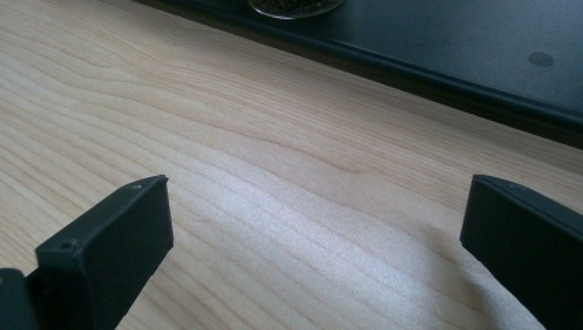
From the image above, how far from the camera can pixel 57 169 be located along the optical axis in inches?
5.37

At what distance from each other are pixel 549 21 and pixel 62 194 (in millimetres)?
240

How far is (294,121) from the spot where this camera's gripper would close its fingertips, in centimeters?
3.9

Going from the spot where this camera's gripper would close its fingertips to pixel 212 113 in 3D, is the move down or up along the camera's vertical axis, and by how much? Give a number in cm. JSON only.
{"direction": "up", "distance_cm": 3.2}

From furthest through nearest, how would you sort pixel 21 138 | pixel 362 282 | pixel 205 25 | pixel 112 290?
pixel 205 25, pixel 21 138, pixel 362 282, pixel 112 290

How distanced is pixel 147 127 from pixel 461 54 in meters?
0.153

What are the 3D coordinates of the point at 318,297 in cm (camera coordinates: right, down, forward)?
(0.9, 4.4, 9.8)

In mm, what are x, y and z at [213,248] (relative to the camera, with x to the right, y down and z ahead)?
(-28, 31, 110)

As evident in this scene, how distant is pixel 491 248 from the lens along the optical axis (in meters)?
0.077

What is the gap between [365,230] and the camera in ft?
0.358

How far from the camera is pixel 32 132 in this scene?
0.151m

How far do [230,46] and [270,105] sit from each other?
0.055 m

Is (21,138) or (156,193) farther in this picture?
(21,138)

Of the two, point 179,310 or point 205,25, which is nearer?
point 179,310

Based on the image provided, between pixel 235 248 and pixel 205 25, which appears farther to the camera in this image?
pixel 205 25

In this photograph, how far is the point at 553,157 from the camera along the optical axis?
0.118 m

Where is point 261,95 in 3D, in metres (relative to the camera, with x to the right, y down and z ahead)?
(-0.015, -0.035, 0.150)

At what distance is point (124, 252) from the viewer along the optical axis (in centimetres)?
6.5

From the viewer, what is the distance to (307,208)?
0.380 ft

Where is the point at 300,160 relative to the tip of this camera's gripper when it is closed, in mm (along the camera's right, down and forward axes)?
(-5, -8, 16)

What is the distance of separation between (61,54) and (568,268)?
25.2 cm

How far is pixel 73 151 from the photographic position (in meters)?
0.142

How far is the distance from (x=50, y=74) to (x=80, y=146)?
68 mm

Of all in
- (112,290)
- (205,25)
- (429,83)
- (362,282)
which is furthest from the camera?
(205,25)

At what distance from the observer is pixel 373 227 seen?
0.109 meters

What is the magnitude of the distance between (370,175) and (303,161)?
1.11 inches

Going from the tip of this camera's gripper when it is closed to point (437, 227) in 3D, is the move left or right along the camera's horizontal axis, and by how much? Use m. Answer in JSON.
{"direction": "right", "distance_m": 0.044}
